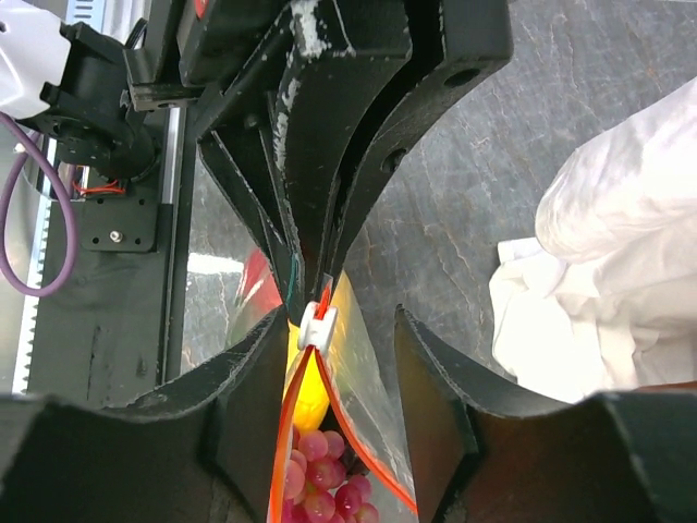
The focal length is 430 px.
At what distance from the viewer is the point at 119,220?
411 mm

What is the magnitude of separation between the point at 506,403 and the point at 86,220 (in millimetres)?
443

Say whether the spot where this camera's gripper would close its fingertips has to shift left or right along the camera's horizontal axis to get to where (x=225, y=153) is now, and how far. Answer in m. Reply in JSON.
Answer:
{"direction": "left", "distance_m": 0.037}

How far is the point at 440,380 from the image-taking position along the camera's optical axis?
0.279 ft

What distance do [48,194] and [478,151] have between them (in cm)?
44.9

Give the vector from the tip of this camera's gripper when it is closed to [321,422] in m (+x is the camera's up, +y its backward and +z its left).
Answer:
(-0.086, -0.135, 0.015)

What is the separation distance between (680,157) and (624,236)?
62mm

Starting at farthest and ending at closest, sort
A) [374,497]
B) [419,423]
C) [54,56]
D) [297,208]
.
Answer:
1. [374,497]
2. [54,56]
3. [297,208]
4. [419,423]

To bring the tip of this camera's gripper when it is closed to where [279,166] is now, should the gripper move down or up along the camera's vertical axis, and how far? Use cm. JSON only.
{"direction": "up", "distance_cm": 4.4}

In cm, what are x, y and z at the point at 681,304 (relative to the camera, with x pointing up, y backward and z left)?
(-4.0, -39.8, -31.7)

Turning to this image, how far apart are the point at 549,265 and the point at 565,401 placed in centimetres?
12.9

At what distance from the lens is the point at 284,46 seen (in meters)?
0.081

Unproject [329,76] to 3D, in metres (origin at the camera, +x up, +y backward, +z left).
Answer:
(0.033, -0.076, 0.003)

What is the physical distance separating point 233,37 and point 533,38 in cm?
53.4

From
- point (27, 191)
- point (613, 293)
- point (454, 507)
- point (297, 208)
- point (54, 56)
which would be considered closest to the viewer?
point (454, 507)

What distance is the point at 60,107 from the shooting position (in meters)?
0.280

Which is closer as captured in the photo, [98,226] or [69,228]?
[69,228]

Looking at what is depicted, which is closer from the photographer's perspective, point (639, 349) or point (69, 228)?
point (69, 228)

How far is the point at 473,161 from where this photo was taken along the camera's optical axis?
1.525 feet

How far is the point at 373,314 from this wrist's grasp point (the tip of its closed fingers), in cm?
27.9

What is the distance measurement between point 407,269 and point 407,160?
0.392 feet

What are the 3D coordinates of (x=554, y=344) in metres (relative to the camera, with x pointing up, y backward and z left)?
(-0.079, -0.408, -0.201)

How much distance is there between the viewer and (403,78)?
9.1 centimetres

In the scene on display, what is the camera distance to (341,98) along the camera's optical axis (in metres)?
0.084

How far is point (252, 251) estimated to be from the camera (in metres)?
0.426

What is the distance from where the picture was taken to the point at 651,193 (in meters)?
0.217

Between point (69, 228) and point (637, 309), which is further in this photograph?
point (637, 309)
